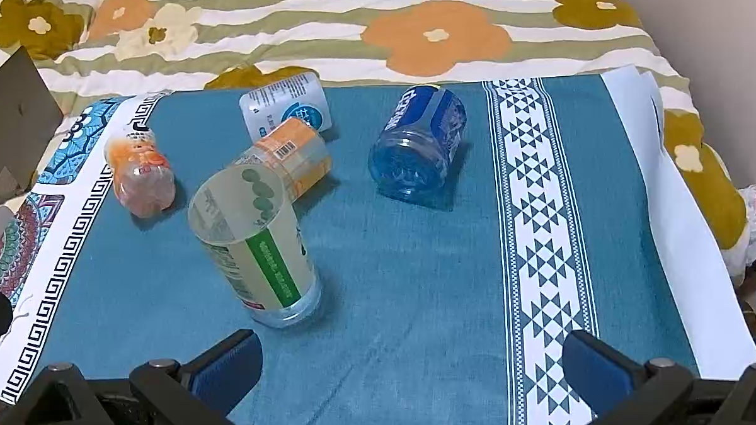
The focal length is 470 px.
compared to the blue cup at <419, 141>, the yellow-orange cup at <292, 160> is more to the left in this shot.
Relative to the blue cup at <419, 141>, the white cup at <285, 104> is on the left in the image.
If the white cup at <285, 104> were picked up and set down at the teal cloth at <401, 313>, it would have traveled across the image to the right.
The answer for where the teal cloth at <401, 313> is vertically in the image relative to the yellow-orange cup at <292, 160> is down.
